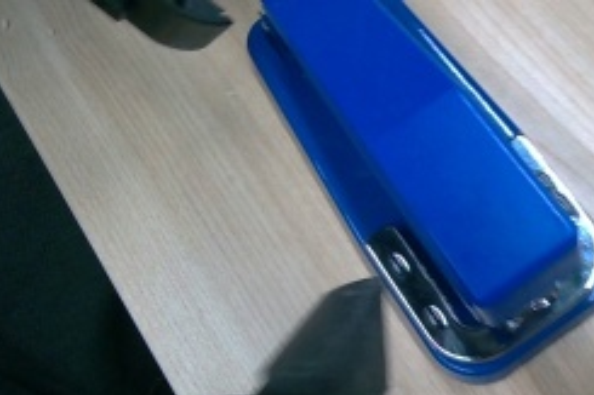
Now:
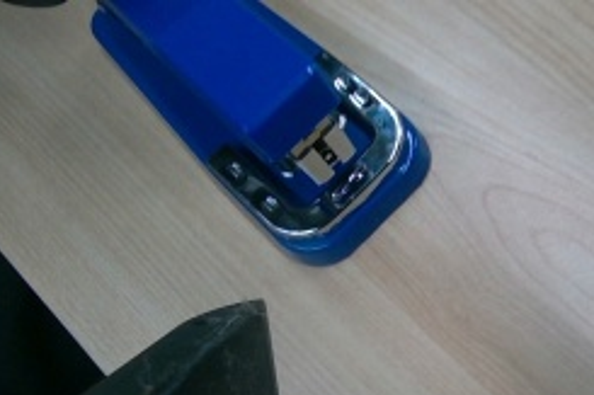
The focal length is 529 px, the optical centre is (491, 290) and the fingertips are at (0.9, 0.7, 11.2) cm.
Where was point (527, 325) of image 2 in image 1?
out of view
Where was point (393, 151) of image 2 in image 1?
[589, 281]
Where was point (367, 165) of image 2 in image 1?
[557, 294]
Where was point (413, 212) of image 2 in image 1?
[585, 340]
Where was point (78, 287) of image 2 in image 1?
[190, 342]
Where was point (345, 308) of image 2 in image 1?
out of view
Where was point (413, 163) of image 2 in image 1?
out of view
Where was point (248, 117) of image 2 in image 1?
[481, 282]
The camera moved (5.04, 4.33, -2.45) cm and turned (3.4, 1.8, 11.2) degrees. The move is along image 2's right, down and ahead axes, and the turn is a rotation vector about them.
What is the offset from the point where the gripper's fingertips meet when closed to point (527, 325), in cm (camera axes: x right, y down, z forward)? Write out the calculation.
Same point in image 1: out of view, so can't triangulate
Depth by eye ≈ 16.1 cm
Right of the camera = (x - centre x) · depth / focal length = (527 - 491) · 16.1 / 529 = 1.1 cm
Down from the camera = (y - centre y) · depth / focal length = (325 - 290) · 16.1 / 529 = 1.1 cm
From the fingertips = (right, down, depth) - fingertips = (1.1, 1.1, 16.1) - (0.9, 0.7, 11.2) = (0.2, 0.4, 4.9) cm
Between the fingers? no
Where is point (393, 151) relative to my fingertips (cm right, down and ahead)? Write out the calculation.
Same point in image 1: (589, 281)
Lens distortion: small
With the camera's turn undone = (589, 281) rotated by (-3.4, -1.8, -11.2) degrees = (571, 295)
Parallax in x = 571 - 393 = 178 px
Pixels from centre = 571 - 491 = 80 px
Depth = (focal length · move right - pixels from centre · move ahead) / parallax = (529 · 5.04 - 80 · (-2.45)) / 178 = (2666.16 - (-196)) / 178 = 2862.16 / 178 = 16.1 cm
Right of the camera = (x - centre x) · depth / focal length = (393 - 491) · 16.1 / 529 = -3.0 cm
Down from the camera = (y - centre y) · depth / focal length = (151 - 290) · 16.1 / 529 = -4.2 cm
From the fingertips = (right, down, depth) - fingertips = (-3.0, -4.2, 16.1) - (0.9, 0.7, 11.2) = (-3.9, -4.9, 4.9) cm
Between the fingers? no
